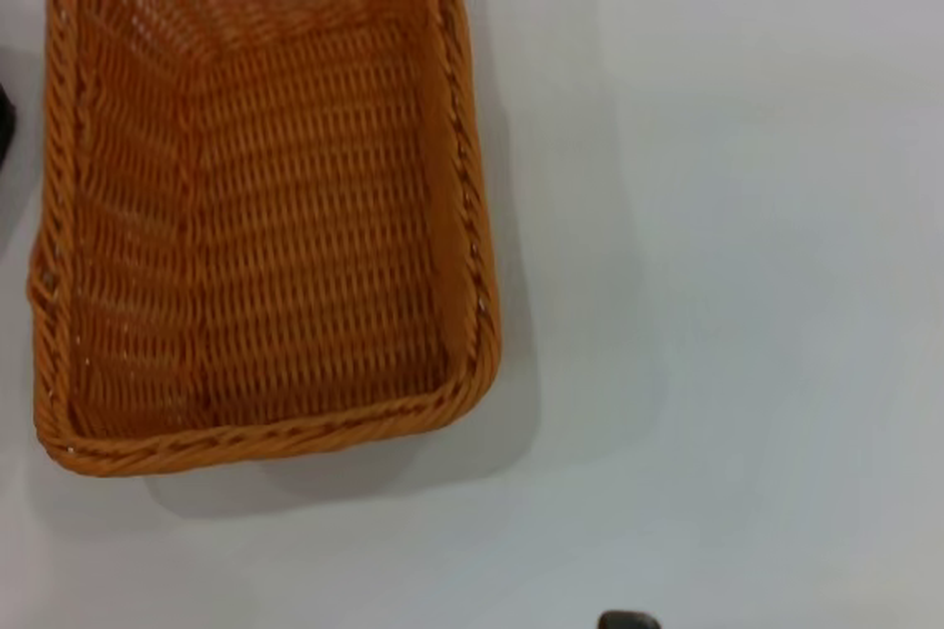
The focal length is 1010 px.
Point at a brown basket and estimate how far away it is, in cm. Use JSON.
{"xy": [249, 233], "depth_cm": 52.9}
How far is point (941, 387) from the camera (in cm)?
45.9
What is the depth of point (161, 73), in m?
0.550
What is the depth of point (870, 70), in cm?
51.2
